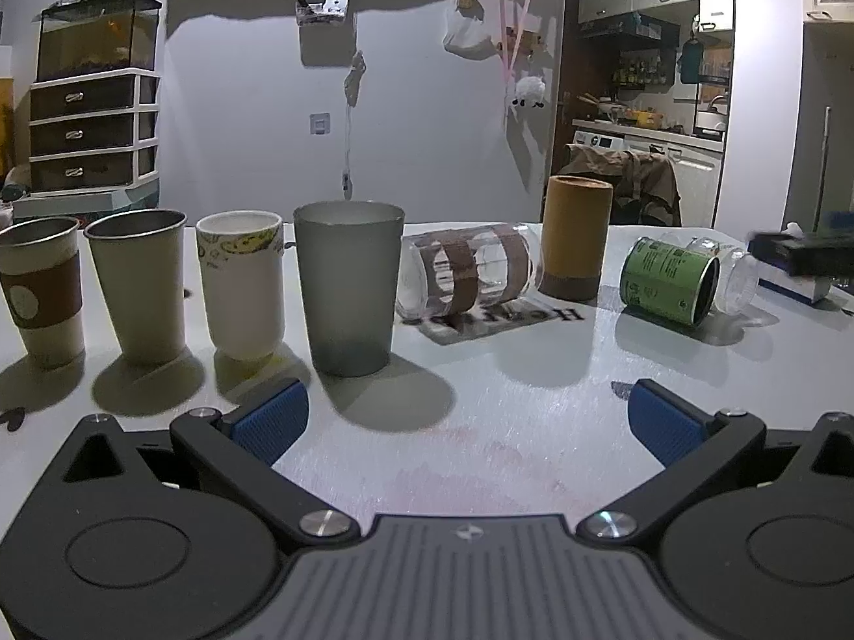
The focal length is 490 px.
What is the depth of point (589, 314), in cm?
46.6
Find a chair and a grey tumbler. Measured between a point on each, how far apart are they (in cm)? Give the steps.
Chair: pixel (625, 181), depth ≈ 144.9 cm
Grey tumbler: pixel (349, 285), depth ≈ 30.7 cm
Gap across the image ≈ 64.0 cm
Depth gap = 144.9 - 30.7 = 114.2 cm
Distance = √(gap across the image² + depth gap²) = √(64.0² + 114.2²) = 130.9 cm
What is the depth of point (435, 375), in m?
0.343
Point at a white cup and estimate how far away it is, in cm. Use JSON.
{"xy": [242, 283], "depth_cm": 30.3}
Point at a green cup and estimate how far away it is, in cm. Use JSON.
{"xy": [667, 281], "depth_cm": 43.2}
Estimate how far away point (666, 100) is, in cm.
296.9
